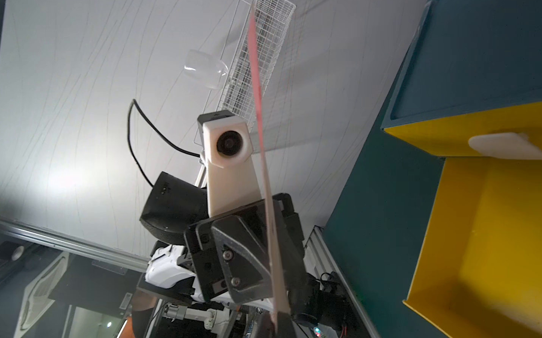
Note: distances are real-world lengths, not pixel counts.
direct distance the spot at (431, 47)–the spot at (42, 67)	33.0 in
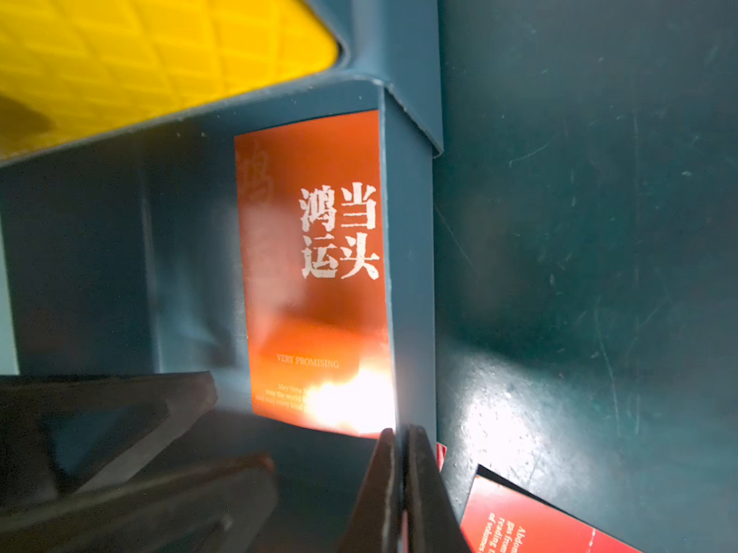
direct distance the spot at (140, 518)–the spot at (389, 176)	3.6 in
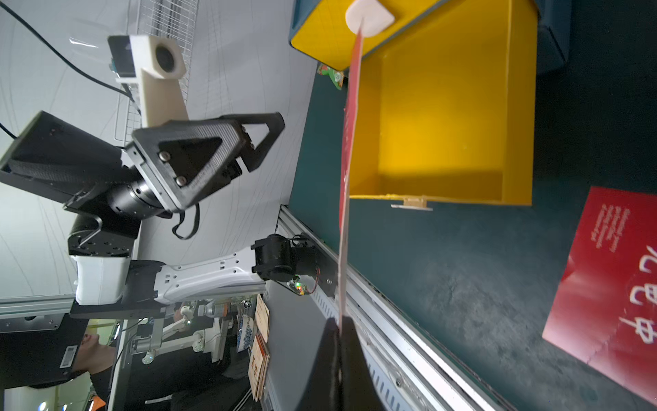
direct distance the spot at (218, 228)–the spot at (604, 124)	33.3 in
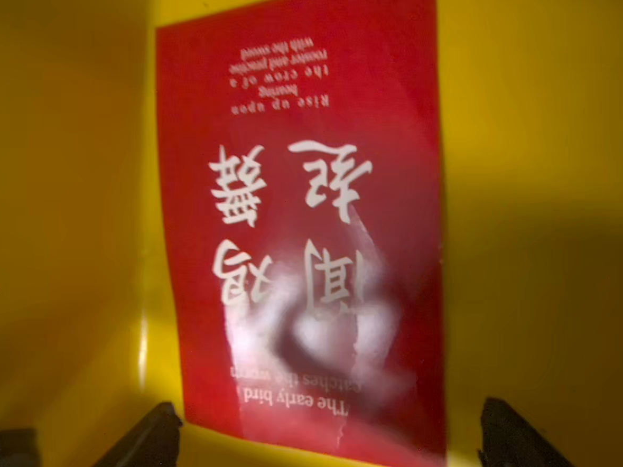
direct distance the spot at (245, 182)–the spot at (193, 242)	1.1 in
